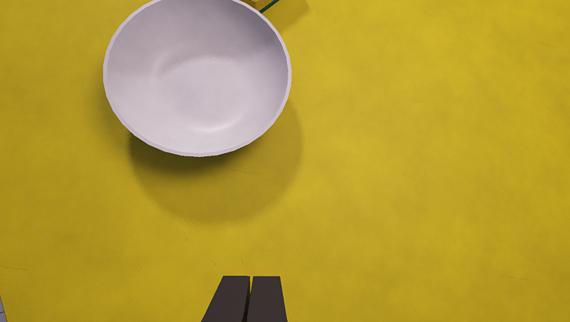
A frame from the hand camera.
Relative to the camera, the bowl at [197, 75] sits at a depth of 29 cm.
The estimated depth of the surface at [122, 111] from the camera is 25 cm.
A string stretched from the surface at [234, 135] to the bowl at [197, 75] would measure 7 cm.
In camera coordinates, the surface at [166, 225] has a depth of 26 cm.
